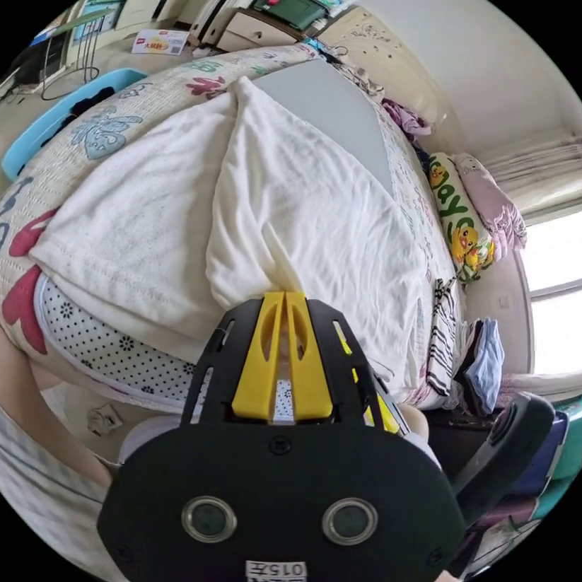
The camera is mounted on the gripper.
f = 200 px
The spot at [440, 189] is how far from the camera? 124.1 centimeters
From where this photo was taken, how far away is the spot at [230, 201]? 17.6 centimeters
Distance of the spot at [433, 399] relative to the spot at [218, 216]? 95.6 centimeters
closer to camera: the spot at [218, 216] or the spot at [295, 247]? the spot at [218, 216]
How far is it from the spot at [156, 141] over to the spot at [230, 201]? 11.9 centimeters
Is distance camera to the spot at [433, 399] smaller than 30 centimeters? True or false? false
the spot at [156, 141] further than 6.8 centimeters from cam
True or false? true
